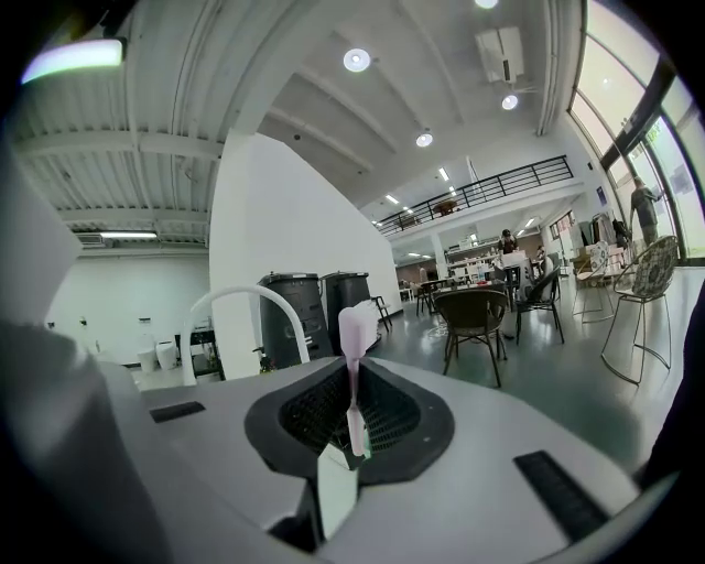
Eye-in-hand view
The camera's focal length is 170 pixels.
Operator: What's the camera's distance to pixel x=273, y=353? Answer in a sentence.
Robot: Pixel x=273, y=353 is at a depth of 1240 mm.
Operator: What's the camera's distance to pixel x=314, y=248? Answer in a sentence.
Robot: Pixel x=314, y=248 is at a depth of 2172 mm.
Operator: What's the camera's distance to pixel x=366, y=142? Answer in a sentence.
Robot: Pixel x=366, y=142 is at a depth of 4033 mm.
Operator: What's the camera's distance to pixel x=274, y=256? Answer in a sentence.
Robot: Pixel x=274, y=256 is at a depth of 1641 mm.
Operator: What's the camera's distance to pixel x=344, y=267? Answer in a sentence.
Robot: Pixel x=344, y=267 is at a depth of 2597 mm.
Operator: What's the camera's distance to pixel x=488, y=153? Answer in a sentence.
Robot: Pixel x=488, y=153 is at a depth of 3328 mm.
